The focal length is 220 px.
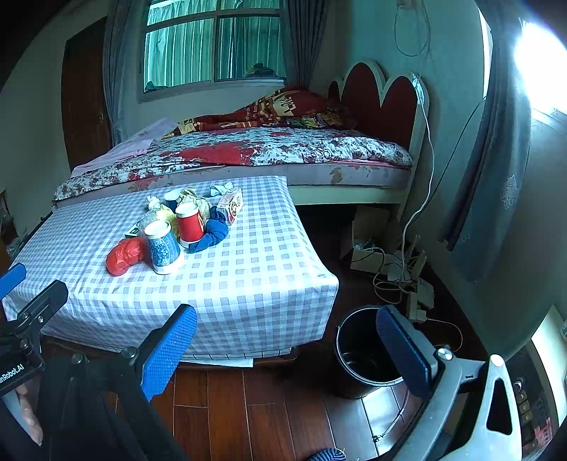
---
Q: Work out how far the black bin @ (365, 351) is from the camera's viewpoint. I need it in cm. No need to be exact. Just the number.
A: 64
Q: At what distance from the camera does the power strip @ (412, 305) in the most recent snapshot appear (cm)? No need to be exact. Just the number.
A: 77
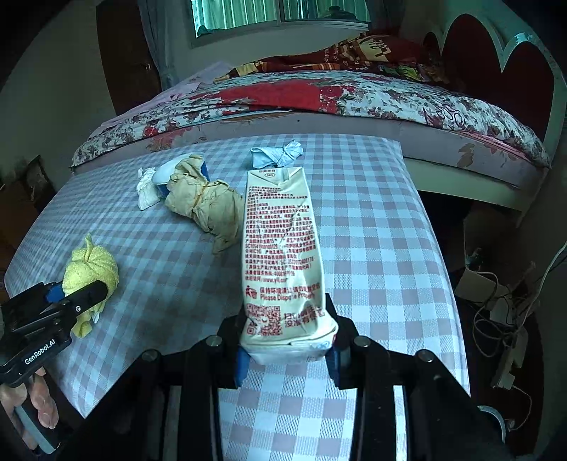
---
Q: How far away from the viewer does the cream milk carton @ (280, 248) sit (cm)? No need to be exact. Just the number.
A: 9
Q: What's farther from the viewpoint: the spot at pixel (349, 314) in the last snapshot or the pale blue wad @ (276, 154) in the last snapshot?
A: pale blue wad @ (276, 154) in the last snapshot
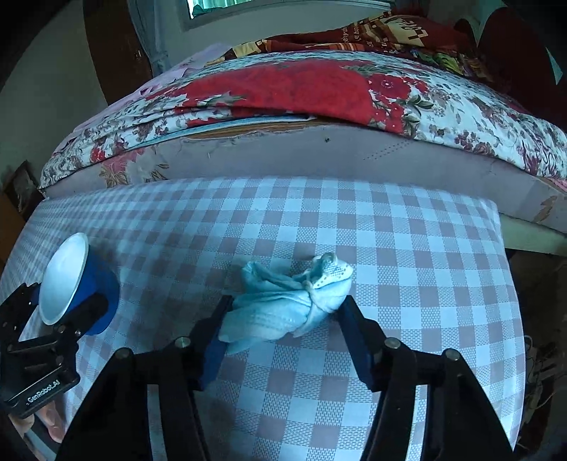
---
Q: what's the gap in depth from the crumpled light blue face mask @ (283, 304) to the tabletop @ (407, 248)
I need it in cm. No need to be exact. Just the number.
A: 4
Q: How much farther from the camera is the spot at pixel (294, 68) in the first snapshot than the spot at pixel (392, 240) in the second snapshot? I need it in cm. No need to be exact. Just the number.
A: 142
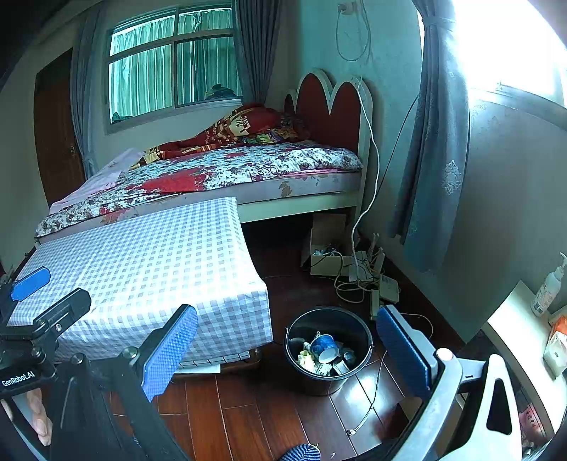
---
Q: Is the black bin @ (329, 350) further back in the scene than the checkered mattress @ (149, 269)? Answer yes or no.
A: Yes
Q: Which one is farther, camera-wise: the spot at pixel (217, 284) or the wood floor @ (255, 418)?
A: wood floor @ (255, 418)
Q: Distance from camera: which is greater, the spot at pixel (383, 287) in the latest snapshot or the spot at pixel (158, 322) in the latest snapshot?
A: spot at pixel (383, 287) in the latest snapshot
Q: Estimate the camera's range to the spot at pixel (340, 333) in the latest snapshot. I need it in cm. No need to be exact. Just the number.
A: 65
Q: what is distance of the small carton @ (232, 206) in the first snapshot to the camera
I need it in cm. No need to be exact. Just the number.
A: 51
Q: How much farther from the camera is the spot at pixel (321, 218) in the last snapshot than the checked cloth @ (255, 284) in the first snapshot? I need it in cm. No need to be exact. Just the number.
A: 85
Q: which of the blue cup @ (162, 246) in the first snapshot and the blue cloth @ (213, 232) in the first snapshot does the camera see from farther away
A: blue cloth
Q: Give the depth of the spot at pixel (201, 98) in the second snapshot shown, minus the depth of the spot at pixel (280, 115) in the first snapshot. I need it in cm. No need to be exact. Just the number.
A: -96
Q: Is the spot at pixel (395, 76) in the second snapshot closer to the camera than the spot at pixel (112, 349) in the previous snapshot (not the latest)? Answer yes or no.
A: No
